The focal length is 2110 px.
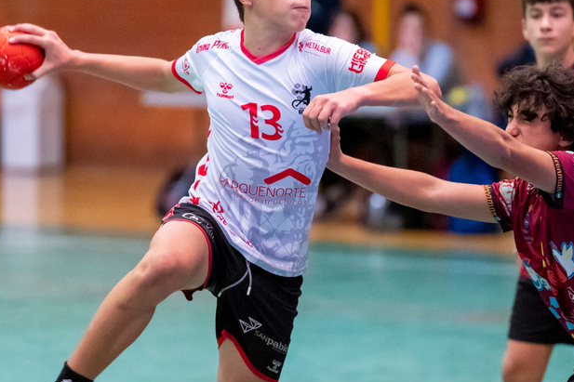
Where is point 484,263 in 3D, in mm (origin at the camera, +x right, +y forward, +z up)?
(1594, 17037, -586)

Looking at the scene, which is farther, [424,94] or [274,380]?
[274,380]

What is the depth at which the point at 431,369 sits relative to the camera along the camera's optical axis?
11376mm

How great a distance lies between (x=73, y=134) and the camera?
31.0 m

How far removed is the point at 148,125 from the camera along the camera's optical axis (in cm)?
2981

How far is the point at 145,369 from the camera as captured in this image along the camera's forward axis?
11378 millimetres

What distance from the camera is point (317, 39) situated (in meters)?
7.00

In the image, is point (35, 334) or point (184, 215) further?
point (35, 334)

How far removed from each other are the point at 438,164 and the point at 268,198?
13.9m

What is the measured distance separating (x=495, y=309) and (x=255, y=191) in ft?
23.8

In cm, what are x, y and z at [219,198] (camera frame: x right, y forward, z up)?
(-22, 695, -2)

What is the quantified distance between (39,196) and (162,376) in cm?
1378

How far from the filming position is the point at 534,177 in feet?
17.9

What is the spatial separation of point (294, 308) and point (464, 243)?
39.2ft

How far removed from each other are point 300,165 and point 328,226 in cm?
1384

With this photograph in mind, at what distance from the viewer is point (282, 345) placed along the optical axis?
683 cm

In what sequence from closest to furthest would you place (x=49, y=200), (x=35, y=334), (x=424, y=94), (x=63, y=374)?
1. (x=424, y=94)
2. (x=63, y=374)
3. (x=35, y=334)
4. (x=49, y=200)

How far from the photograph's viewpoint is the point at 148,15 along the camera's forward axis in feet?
97.8

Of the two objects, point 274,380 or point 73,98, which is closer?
point 274,380

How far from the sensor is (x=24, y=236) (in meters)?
19.5

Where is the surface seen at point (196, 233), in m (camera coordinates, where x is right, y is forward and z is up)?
(-0.28, 6.59, -0.13)

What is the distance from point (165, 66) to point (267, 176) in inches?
31.3

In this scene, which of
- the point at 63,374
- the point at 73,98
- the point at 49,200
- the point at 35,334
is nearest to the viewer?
the point at 63,374
